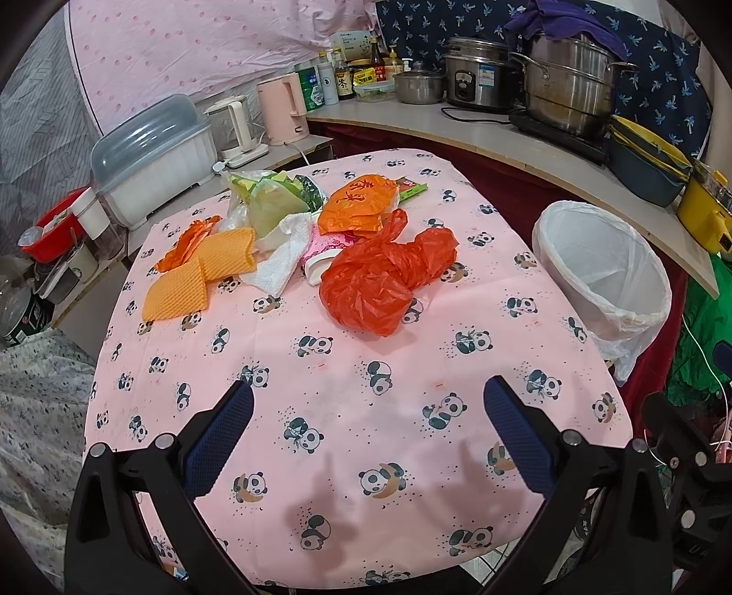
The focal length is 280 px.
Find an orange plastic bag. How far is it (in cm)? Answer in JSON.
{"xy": [359, 206], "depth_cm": 31.9}
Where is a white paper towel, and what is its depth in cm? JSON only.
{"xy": [279, 266], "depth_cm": 32.2}
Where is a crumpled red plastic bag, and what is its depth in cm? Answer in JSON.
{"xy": [380, 279], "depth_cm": 22.2}
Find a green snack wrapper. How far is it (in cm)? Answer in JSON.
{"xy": [412, 190], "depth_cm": 41.4}
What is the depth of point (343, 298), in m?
0.24
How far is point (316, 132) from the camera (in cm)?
90.3
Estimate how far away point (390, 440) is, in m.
0.21
